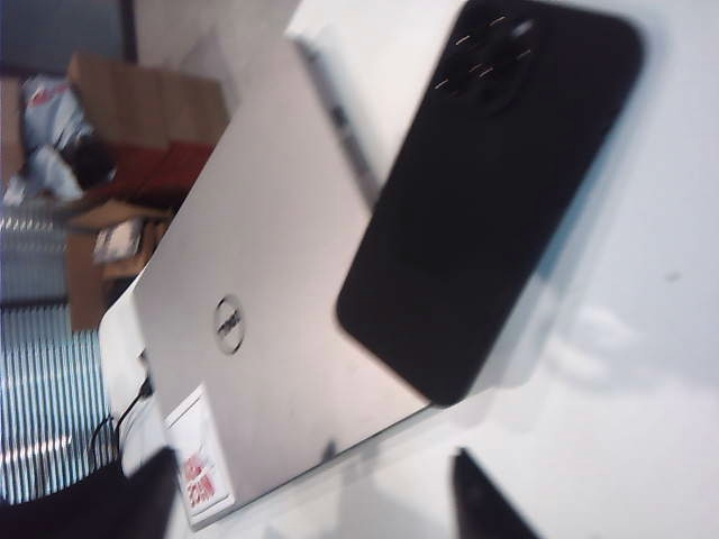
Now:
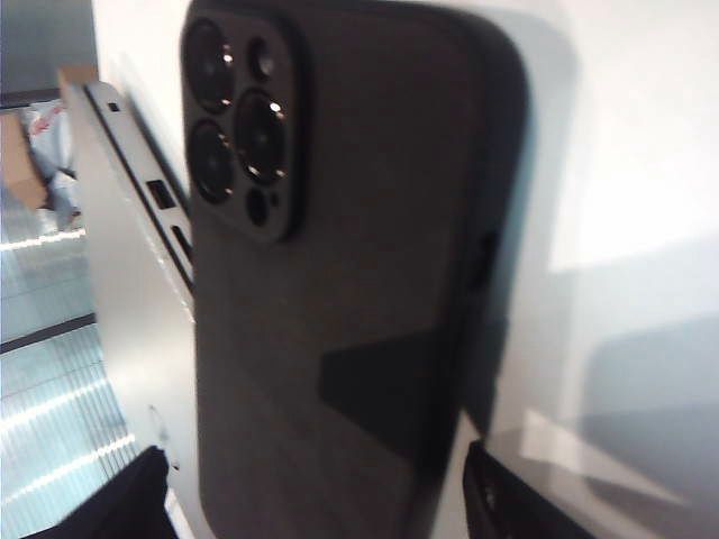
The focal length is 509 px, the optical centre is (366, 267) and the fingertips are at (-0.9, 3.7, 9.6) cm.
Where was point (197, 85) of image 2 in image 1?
[462, 35]
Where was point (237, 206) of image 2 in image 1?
[470, 96]
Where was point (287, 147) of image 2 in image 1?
[522, 68]
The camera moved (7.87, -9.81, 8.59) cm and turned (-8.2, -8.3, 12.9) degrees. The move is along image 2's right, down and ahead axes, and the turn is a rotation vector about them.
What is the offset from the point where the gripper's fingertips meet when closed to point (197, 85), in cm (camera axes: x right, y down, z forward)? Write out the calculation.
Match in image 1: (462, 35)
Lens distortion: small
With the camera's turn undone = (462, 35) rotated by (8.2, 8.3, -12.9) degrees = (482, -96)
Shift in x = 482 - 197 = 285 px
Pixels from centre = 482 - 366 = 116 px
Depth = (focal length * move right - pixels from centre * move ahead) / shift = (509 * 7.87 - 116 * 8.59) / 285 = (4005.83 - 996.44) / 285 = 3009.39 / 285 = 10.6 cm
Right of the camera = (x - centre x) * depth / focal length = (197 - 366) * 10.6 / 509 = -3.5 cm
Down from the camera = (y - centre y) * depth / focal length = (85 - 267) * 10.6 / 509 = -3.8 cm
From the fingertips = (right, down, depth) - fingertips = (-3.5, -3.8, 10.6) - (-0.9, 3.7, 9.6) = (-2.6, -7.5, 1.0) cm
Would the fingertips close on that exact spot? no
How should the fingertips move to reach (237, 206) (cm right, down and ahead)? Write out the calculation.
Match in image 1: (470, 96)
Lens distortion: small
With the camera's turn undone = (470, 96) rotated by (8.2, 8.3, -12.9) degrees = (504, -28)
Shift in x = 504 - 237 = 267 px
Pixels from centre = 504 - 366 = 138 px
Depth = (focal length * move right - pixels from centre * move ahead) / shift = (509 * 7.87 - 138 * 8.59) / 267 = (4005.83 - 1185.42) / 267 = 2820.41 / 267 = 10.6 cm
Right of the camera = (x - centre x) * depth / focal length = (237 - 366) * 10.6 / 509 = -2.7 cm
Down from the camera = (y - centre y) * depth / focal length = (206 - 267) * 10.6 / 509 = -1.3 cm
From the fingertips = (right, down, depth) - fingertips = (-2.7, -1.3, 10.6) - (-0.9, 3.7, 9.6) = (-1.8, -5.0, 1.0) cm
Would the fingertips close on that exact spot? no
